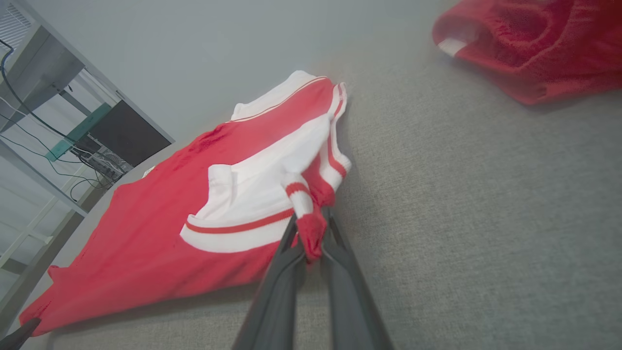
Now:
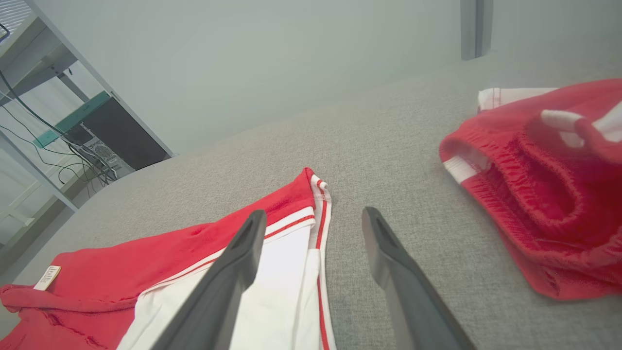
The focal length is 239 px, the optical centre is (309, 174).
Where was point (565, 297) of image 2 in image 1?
[554, 95]
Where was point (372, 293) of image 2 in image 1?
[390, 150]
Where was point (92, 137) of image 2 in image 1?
[100, 146]
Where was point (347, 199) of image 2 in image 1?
[357, 102]
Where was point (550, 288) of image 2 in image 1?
[541, 97]
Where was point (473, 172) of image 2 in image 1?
[464, 44]
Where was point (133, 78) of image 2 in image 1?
[136, 74]
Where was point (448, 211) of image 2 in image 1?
[447, 81]
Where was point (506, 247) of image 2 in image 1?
[500, 88]
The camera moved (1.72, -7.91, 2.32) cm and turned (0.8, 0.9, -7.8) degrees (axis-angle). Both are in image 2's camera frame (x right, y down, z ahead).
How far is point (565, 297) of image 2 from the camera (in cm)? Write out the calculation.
Match in image 1: (554, 95)
Lens distortion: too large to triangulate
Estimated depth ≈ 10.3 cm
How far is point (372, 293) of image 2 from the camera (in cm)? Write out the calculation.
Match in image 1: (390, 150)
Lens distortion: small
Without the rotation = (390, 150) rotated by (-0.8, -0.9, 7.8) degrees = (388, 164)
Disparity in y = 164 − 293 = -129 px
Pixels from centre = 164 − 174 = -10 px
Depth = (focal length × move down − pixels from centre × move ahead) / disparity = (239 × (-7.91) − (-10) × 2.32) / (-129) = (-1890.49 − (-23.2)) / (-129) = -1867.29 / (-129) = 14.5 cm
